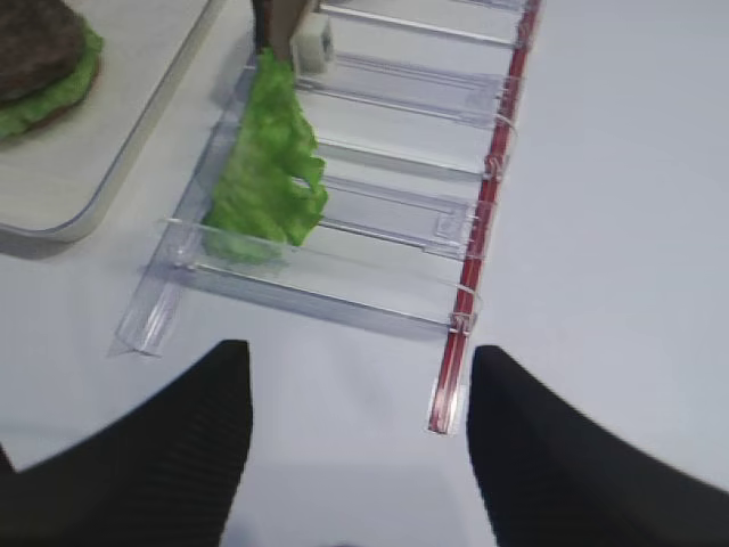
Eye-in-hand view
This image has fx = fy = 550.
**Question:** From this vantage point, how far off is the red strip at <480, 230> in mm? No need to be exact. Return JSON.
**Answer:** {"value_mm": 338}

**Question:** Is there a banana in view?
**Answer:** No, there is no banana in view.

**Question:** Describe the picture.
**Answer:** A clear rack with a red strip along one side holds a piece of green lettuce on a white surface, with a tray holding a brown patty on lettuce at the upper left and two dark gripper fingers at the bottom.

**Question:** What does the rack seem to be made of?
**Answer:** Clear plastic

